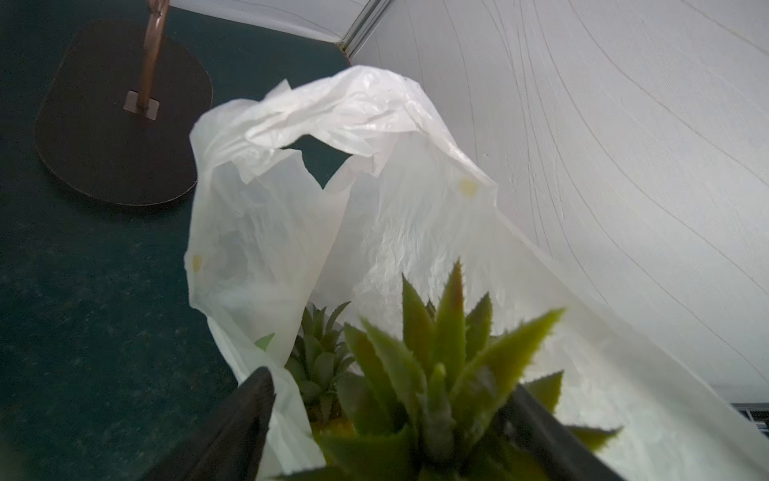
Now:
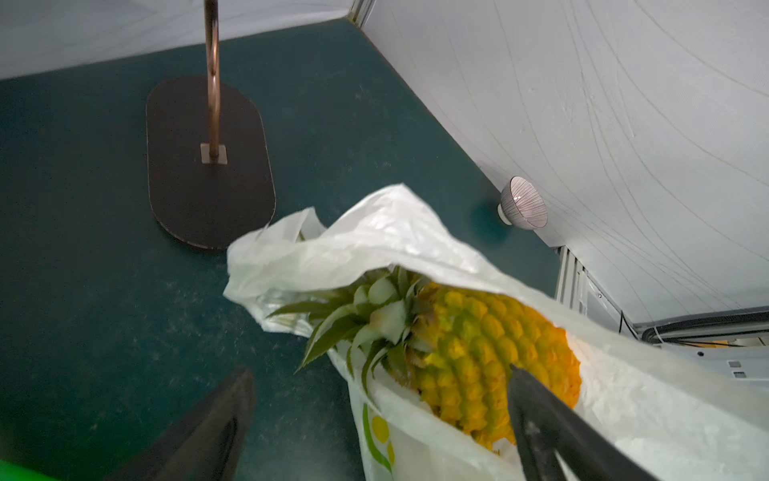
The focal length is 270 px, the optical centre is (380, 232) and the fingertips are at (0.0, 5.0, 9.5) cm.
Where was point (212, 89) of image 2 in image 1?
[153, 31]
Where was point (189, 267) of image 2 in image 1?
[58, 214]
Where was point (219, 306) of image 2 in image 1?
[84, 267]
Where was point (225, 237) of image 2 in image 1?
[126, 191]
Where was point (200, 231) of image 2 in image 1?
[95, 176]
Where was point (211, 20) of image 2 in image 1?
out of view
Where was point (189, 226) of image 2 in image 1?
[81, 167]
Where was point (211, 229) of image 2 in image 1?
[112, 178]
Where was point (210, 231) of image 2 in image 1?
[110, 181]
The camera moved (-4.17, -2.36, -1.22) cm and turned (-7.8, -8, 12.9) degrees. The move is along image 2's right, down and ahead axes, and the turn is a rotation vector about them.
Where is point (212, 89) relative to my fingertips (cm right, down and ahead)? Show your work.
Match in image 1: (153, 31)
Lens distortion: small
Corrected for the turn = (153, 31) rotated by (7.8, 8, -12.9) degrees = (152, 50)
Disparity in x = 152 − 212 = -60 px
Pixels from centre = 152 − 380 = -228 px
Depth = (focal length × move right − pixels from centre × move ahead) ÷ disparity = (270 × (-4.17) − (-228) × (-1.22)) ÷ (-60) = (-1125.9 − 278.16) ÷ (-60) = -1404.06 ÷ (-60) = 23.4 cm
Right of the camera ≈ -14.5 cm
Down from the camera ≈ -11.7 cm
Offset = (right, down, depth) − fingertips = (-14.5, -11.7, 23.4) − (0.0, 5.0, 9.5) = (-14.5, -16.7, 13.9) cm
Between the fingers? no
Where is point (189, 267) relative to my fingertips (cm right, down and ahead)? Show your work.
Match in image 1: (58, 214)
Lens distortion: small
Corrected for the turn = (58, 214) rotated by (7.8, 8, -12.9) degrees = (136, 241)
Disparity in x = 136 − 189 = -53 px
Pixels from centre = 136 − 380 = -244 px
Depth = (focal length × move right − pixels from centre × move ahead) ÷ disparity = (270 × (-4.17) − (-244) × (-1.22)) ÷ (-53) = (-1125.9 − 297.68) ÷ (-53) = -1423.58 ÷ (-53) = 26.9 cm
Right of the camera ≈ -19.0 cm
Down from the camera ≈ 3.3 cm
Offset = (right, down, depth) − fingertips = (-19.0, 3.3, 26.9) − (0.0, 5.0, 9.5) = (-19.0, -1.7, 17.4) cm
Between the fingers? no
